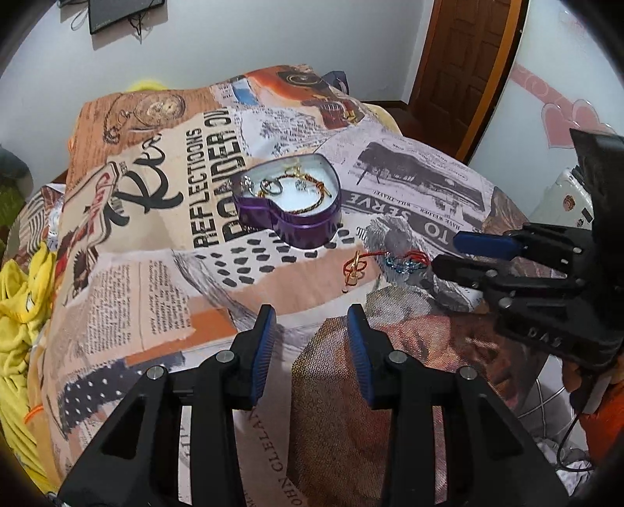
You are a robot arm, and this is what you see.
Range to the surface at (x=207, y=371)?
approx. 7 cm
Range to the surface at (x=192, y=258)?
approx. 18 cm
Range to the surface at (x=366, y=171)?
approx. 27 cm
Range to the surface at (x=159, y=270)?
approx. 15 cm
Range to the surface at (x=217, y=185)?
approx. 24 cm
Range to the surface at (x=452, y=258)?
approx. 14 cm
